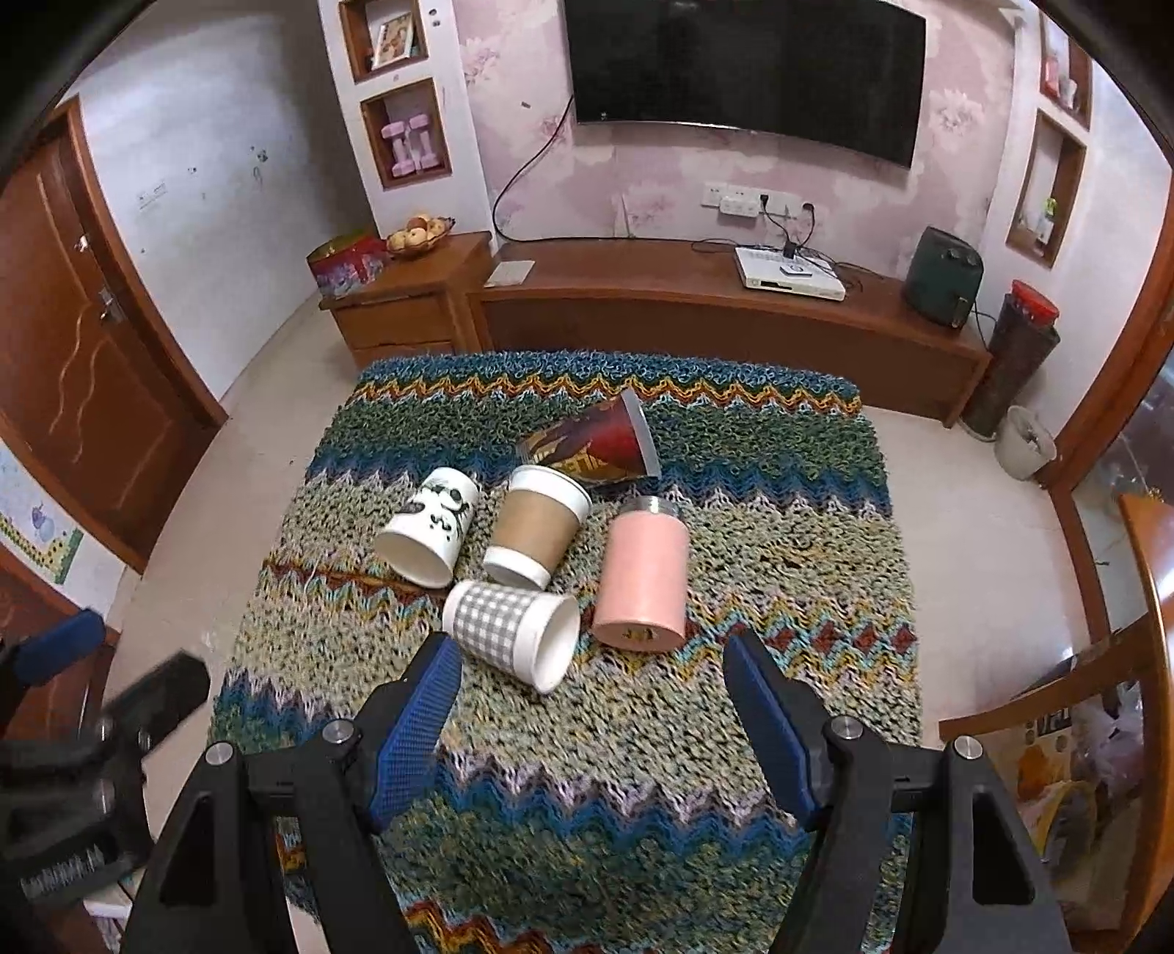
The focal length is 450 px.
From the camera's view, to reach the white panda-print cup @ (422, 541), which way must the knitted zigzag cloth @ (609, 813) travel horizontally?
left

Is the pink tumbler @ (642, 597) sitting left or right of the white panda-print cup @ (422, 541) in the photo?
right

Compared with 8 centimeters, is the pink tumbler @ (642, 597) wider? Write 1 for yes and 0 for no.
0

When the pink tumbler @ (642, 597) is moved to the knitted zigzag cloth @ (609, 813), is the motion up or down in the image?
down

is the white panda-print cup @ (422, 541) down or up from the knitted zigzag cloth @ (609, 813) in the frame
up

